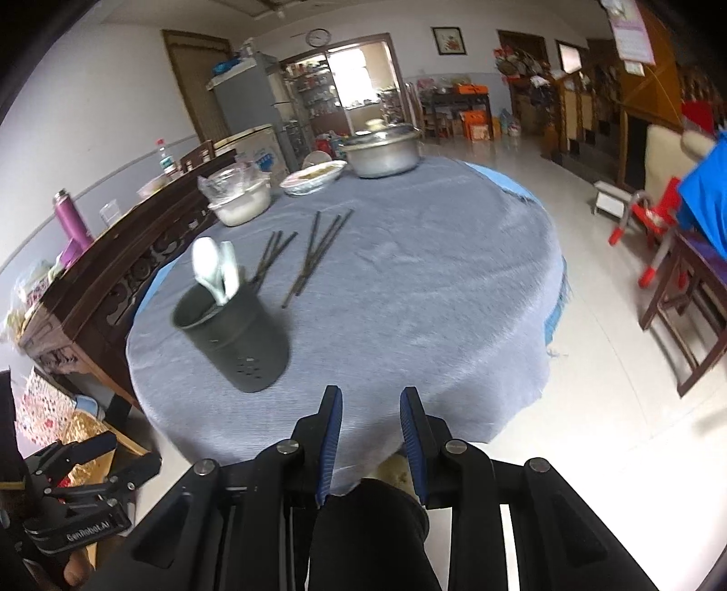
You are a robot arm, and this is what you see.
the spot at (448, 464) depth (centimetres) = 7.1
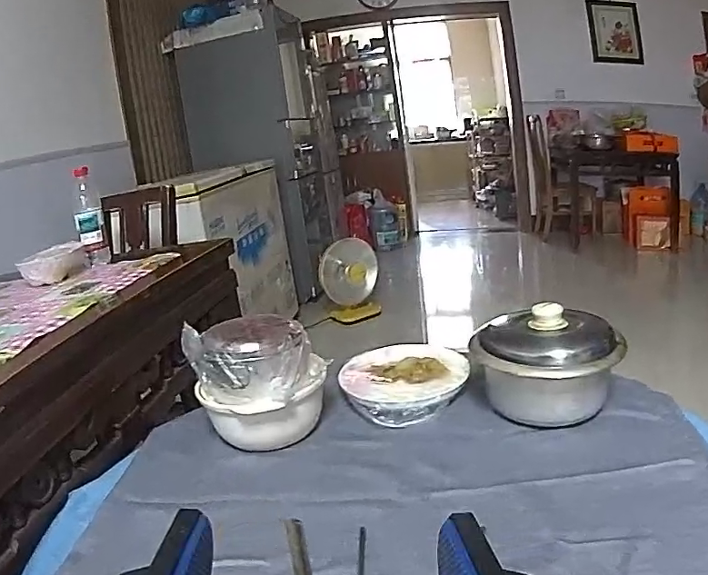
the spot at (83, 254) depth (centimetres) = 111.0
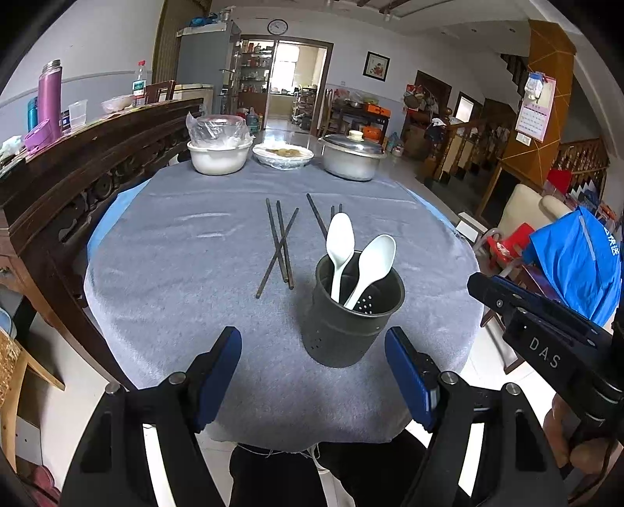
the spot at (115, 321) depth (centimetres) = 21.9
